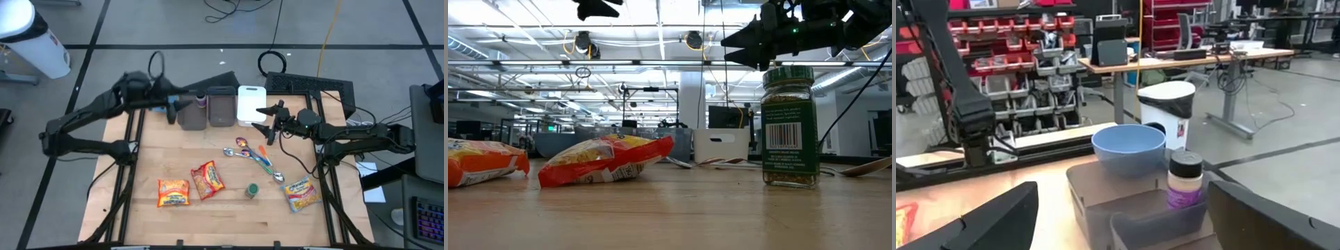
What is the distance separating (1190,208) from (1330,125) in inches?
132.38

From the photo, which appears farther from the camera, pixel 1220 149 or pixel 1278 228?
pixel 1220 149

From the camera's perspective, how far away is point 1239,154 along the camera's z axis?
2.582 m

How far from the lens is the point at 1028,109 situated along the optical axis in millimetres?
2203

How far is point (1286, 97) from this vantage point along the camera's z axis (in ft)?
13.366

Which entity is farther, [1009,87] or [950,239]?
[1009,87]

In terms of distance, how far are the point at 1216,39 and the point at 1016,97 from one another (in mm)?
2110

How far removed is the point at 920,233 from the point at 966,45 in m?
1.856

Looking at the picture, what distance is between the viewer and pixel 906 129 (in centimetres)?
302.4

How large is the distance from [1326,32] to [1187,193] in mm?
6548

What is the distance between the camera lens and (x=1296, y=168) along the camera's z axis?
2326mm

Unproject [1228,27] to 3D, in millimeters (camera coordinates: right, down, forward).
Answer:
(1150, -1022, 3263)

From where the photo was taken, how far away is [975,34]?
1955mm

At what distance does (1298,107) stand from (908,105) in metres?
4.631

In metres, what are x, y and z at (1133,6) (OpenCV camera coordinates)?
(0.230, -1.908, 4.939)

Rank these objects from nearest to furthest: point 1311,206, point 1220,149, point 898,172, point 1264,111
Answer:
point 898,172
point 1311,206
point 1220,149
point 1264,111

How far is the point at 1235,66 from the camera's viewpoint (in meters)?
2.792

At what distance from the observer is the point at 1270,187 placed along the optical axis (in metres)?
2.106

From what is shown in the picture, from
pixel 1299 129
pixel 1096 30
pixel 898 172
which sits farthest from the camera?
pixel 1299 129

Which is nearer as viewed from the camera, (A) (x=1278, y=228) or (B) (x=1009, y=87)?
(A) (x=1278, y=228)

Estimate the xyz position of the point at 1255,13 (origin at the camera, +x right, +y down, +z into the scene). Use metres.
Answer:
(2.308, -1.883, 5.309)

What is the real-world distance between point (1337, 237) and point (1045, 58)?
2224 mm

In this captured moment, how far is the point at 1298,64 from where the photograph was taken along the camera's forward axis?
5758 mm
